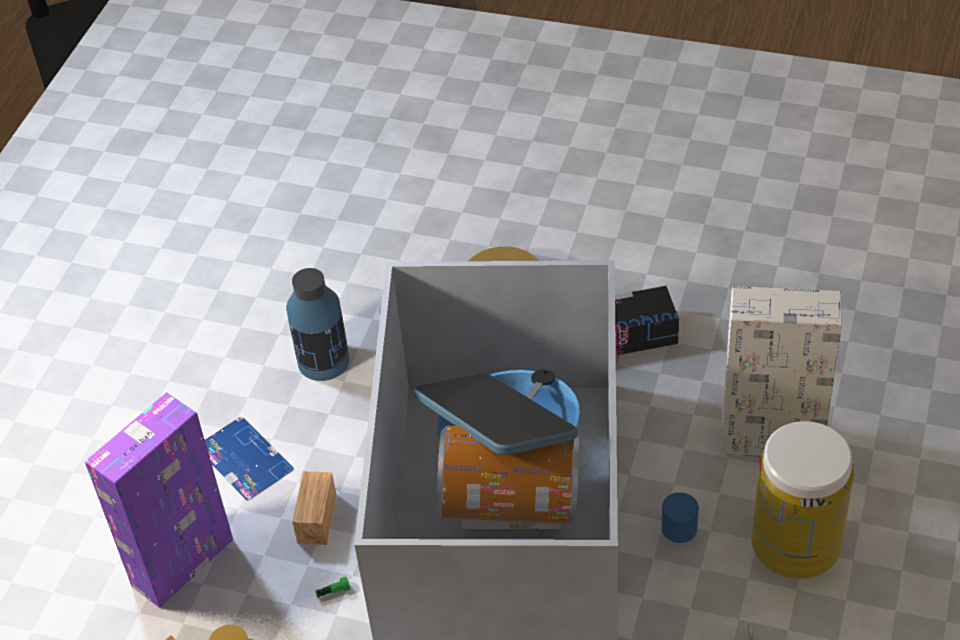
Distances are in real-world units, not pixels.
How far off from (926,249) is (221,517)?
2.457 feet

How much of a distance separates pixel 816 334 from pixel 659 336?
238 millimetres

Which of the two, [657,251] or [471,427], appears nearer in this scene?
[471,427]

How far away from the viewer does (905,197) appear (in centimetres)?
175.0

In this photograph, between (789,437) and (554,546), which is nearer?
(554,546)

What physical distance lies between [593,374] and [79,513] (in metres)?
0.488

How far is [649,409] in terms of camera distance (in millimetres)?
1581

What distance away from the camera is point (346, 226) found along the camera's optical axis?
5.804 ft

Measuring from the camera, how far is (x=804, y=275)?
5.526ft

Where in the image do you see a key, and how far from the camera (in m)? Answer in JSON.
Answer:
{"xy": [541, 380], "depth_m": 1.467}

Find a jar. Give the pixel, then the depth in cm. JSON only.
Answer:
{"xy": [802, 499], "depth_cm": 136.4}

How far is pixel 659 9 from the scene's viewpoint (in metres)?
3.388

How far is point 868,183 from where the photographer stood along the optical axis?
1767 mm

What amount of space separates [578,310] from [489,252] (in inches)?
7.48

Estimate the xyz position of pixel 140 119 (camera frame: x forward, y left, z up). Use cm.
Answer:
(190.4, 38.1, 22.5)

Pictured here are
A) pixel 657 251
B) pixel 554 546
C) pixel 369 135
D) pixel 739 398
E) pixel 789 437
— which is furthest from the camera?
pixel 369 135

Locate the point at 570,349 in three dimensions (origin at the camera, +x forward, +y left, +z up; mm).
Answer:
(1559, -83, -27)

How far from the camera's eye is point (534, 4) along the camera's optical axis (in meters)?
3.423

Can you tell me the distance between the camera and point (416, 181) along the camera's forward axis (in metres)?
1.809
